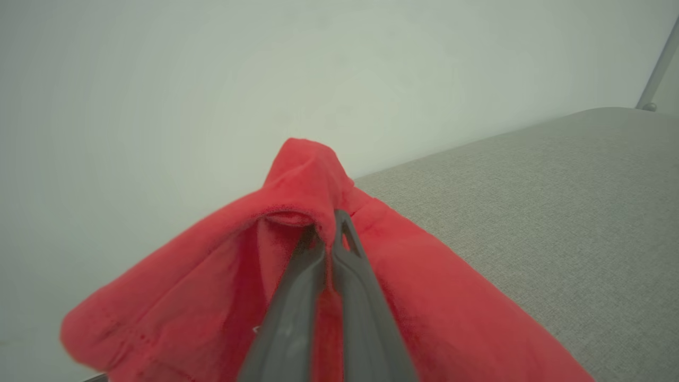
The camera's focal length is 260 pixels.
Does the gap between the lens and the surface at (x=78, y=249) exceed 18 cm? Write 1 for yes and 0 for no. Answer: 1
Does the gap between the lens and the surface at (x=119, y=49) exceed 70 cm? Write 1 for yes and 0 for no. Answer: 0
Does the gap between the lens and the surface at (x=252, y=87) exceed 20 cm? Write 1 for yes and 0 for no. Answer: 1
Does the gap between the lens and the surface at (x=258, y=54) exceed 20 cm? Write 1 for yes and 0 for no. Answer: 1
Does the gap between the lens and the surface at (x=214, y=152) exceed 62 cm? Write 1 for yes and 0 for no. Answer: 0
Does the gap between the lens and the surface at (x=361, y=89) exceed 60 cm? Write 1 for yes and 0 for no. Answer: 0
